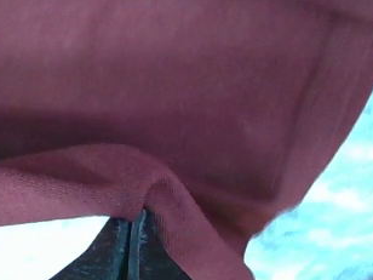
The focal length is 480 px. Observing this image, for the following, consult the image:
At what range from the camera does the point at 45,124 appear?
18.8 centimetres

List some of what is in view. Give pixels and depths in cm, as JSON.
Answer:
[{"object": "maroon hem", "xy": [151, 188], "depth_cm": 16.6}]

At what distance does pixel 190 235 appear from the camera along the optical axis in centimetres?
17.4

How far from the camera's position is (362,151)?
0.226 m

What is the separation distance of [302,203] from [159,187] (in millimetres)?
96

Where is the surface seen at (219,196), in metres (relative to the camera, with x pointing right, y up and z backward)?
(0.015, -0.025, -0.213)

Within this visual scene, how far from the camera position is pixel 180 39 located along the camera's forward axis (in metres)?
0.183

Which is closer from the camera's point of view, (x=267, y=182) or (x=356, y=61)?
(x=356, y=61)

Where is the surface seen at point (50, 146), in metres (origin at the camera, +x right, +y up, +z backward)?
(-0.056, -0.002, -0.191)

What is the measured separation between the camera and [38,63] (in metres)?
0.178

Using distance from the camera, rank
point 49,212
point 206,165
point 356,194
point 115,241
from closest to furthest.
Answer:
point 115,241
point 49,212
point 206,165
point 356,194

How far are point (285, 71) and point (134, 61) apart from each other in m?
0.059

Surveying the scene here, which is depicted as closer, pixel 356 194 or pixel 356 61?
pixel 356 61

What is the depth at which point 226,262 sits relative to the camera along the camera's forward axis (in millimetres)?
189

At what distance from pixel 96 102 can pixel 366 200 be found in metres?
0.143

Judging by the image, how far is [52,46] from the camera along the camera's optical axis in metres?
0.177

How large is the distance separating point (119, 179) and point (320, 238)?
12.9 centimetres

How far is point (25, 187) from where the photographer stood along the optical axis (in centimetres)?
16.2
